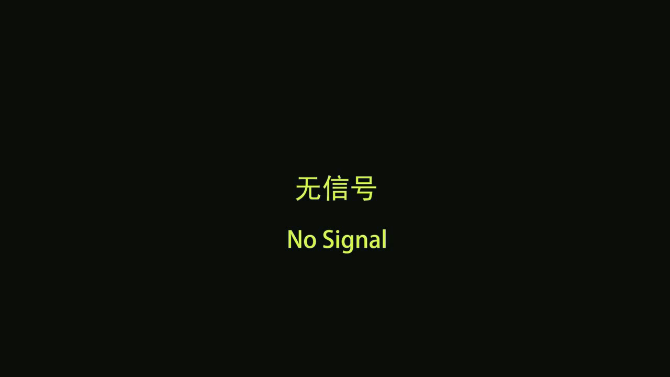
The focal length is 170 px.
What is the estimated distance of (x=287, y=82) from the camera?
0.292 m
